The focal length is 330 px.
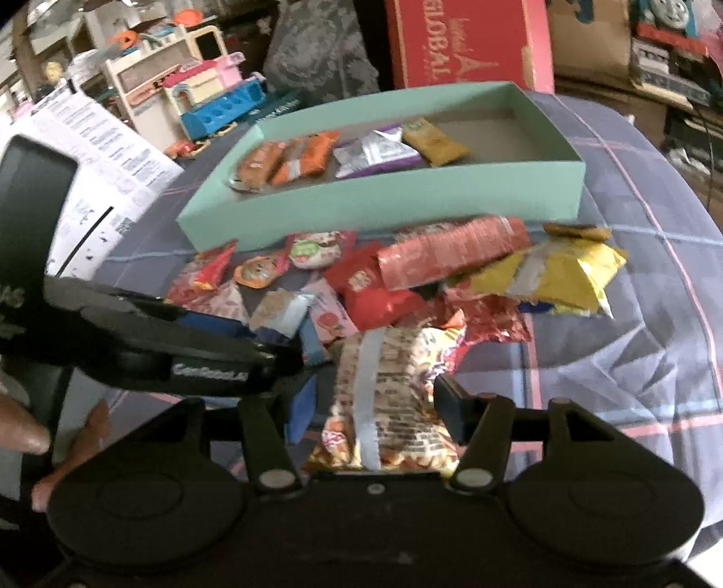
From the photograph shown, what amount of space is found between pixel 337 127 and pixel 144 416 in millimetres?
430

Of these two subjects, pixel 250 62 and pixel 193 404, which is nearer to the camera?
pixel 193 404

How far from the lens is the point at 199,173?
52.6cm

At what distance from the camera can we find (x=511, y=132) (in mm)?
366

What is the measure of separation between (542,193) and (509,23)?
526mm

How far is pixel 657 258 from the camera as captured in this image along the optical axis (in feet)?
0.67

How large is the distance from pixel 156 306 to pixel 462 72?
0.68m

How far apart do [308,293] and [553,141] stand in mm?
269

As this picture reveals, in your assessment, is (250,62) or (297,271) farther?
(250,62)

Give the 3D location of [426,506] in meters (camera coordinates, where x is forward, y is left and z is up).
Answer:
(0.049, -0.009, -0.035)

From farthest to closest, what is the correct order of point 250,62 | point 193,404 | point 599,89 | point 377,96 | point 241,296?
point 250,62
point 599,89
point 377,96
point 241,296
point 193,404

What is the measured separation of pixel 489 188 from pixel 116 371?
0.26m

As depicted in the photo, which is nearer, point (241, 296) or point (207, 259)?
point (241, 296)

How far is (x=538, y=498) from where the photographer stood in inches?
1.79

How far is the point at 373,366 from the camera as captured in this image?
5.50 inches

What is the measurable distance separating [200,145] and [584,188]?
93.9 centimetres

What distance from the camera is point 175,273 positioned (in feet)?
1.09

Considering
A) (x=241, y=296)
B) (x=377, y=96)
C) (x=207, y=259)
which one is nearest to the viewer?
(x=241, y=296)

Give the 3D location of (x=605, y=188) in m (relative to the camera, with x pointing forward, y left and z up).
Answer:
(0.270, -0.234, 0.111)

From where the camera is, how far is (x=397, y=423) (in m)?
0.12

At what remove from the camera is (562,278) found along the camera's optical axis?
14.8 cm

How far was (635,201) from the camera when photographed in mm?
252

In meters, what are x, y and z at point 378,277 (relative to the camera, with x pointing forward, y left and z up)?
(0.233, -0.003, 0.014)
